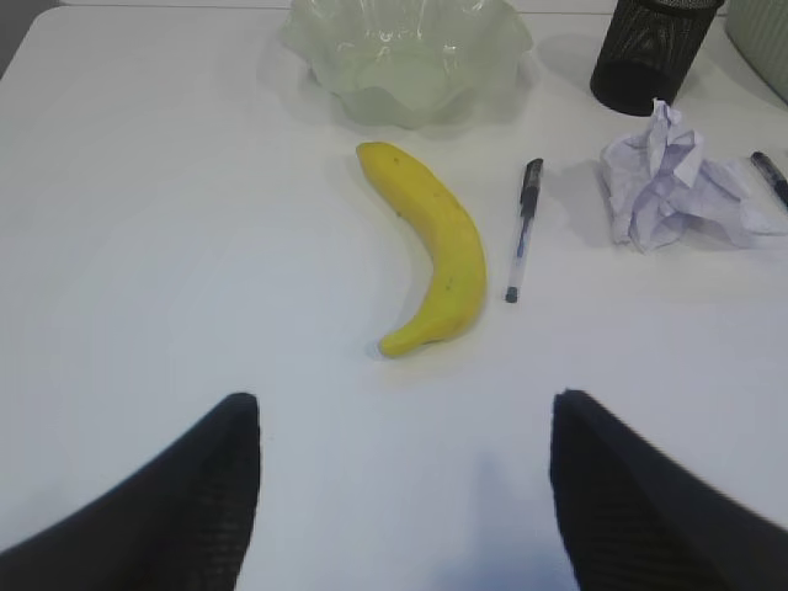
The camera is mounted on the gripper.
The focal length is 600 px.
hand lateral shift for the yellow banana at column 406, row 184 ... right: 0.5 centimetres
the pen at column 530, row 196 left-right relation to gripper ... right
the pen at column 530, row 196 depth along approach from the fingertips ... 37.2 centimetres
